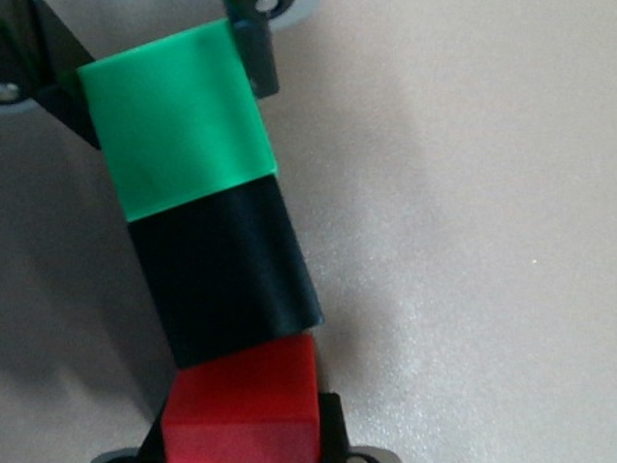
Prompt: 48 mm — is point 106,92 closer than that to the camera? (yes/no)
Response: No.

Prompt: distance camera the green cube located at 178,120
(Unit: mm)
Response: 121

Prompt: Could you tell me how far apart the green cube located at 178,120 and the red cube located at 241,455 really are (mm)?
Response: 77

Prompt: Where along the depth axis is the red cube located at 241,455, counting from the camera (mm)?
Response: 121

